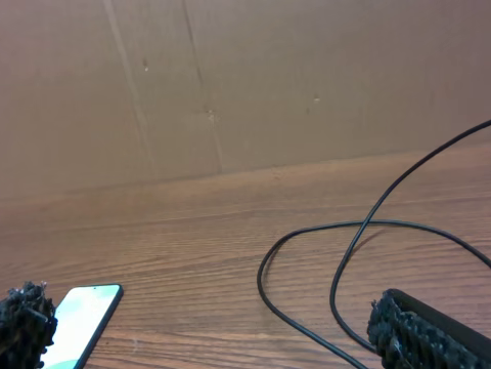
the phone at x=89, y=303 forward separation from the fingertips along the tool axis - 8.6 inches.
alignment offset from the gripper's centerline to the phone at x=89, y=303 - Left 6.0 inches; down 8.5 inches.
